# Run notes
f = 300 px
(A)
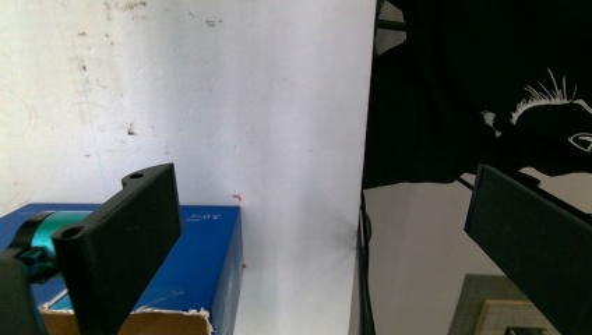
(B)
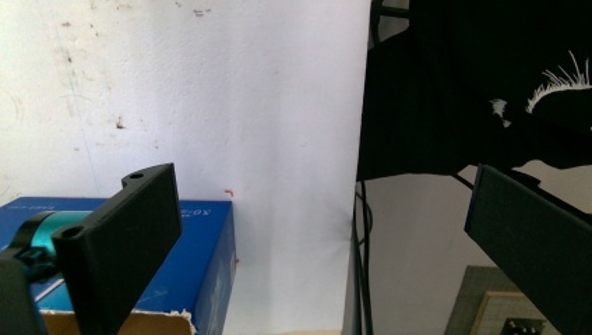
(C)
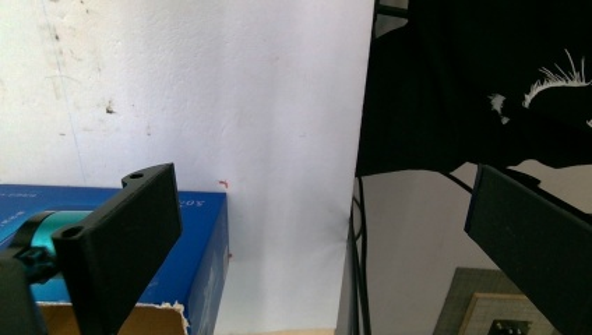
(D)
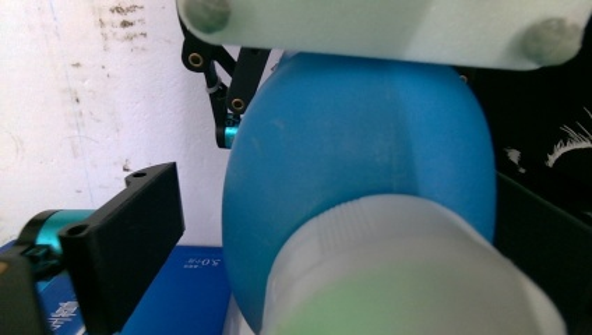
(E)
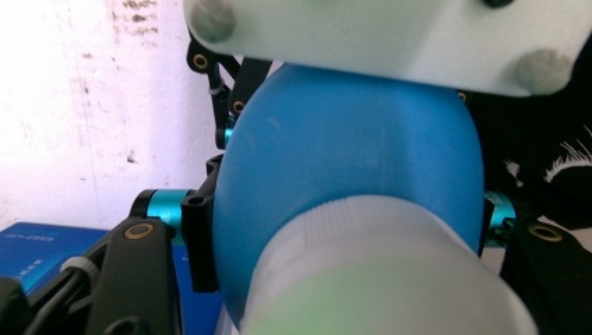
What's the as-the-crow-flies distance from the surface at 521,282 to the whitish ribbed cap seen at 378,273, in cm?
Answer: ~5.1cm.
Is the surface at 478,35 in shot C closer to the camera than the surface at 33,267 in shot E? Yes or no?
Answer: No.
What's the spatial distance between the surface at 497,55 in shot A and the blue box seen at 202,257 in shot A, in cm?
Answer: ~36.8cm.
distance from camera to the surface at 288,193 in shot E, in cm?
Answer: ~8.1cm.
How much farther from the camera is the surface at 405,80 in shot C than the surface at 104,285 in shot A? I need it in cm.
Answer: 30.9cm.
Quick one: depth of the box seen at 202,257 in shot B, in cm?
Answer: ~25.1cm.
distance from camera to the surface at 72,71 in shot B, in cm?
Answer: ~29.5cm.
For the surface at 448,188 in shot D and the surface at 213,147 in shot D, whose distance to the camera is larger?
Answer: The surface at 213,147 in shot D.
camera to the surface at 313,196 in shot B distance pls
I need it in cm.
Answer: ~34.4cm.
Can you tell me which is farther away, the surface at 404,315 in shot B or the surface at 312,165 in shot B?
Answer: The surface at 404,315 in shot B.
